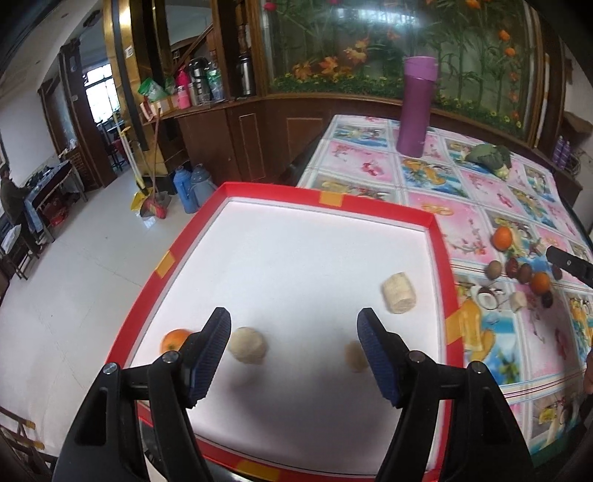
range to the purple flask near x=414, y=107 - 34 cm.
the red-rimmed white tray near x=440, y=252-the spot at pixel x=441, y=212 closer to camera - The red-rimmed white tray near x=440, y=252.
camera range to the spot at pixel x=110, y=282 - 122 cm.
